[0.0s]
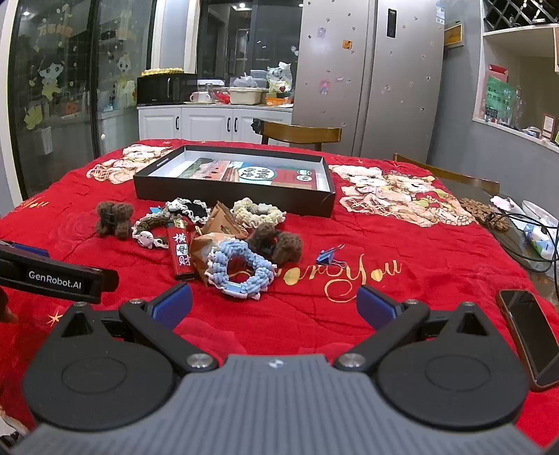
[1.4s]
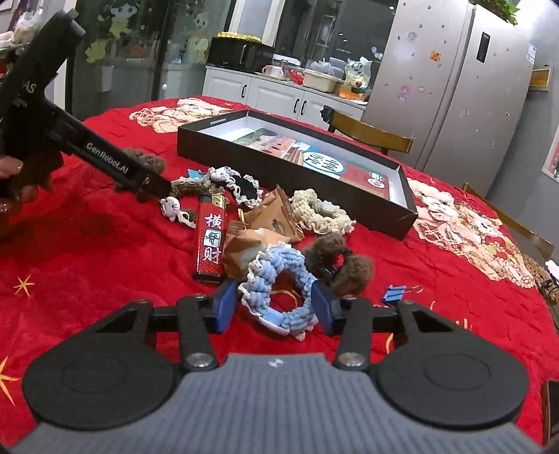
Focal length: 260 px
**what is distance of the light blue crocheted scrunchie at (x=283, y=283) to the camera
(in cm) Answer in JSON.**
{"result_cm": 19.0}

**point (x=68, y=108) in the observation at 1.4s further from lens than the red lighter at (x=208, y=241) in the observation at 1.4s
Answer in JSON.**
{"result": true}

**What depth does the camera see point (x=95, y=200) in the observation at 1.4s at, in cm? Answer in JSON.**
{"result_cm": 21.5}

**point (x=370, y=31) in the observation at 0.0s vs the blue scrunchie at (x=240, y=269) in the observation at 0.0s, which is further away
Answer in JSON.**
{"result": "point (x=370, y=31) in the observation at 0.0s"}

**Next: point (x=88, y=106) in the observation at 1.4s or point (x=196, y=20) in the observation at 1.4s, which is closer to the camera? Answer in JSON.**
{"result": "point (x=88, y=106) in the observation at 1.4s"}

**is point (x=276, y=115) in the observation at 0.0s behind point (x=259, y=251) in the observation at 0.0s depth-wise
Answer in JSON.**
{"result": true}

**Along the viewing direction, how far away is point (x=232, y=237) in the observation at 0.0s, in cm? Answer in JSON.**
{"result_cm": 26.5}

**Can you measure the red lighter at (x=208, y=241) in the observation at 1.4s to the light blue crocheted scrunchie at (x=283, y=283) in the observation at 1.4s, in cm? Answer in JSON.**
{"result_cm": 6.4}

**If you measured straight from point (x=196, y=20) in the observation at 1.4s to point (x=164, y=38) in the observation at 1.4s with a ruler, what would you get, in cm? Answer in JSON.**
{"result_cm": 39.7}

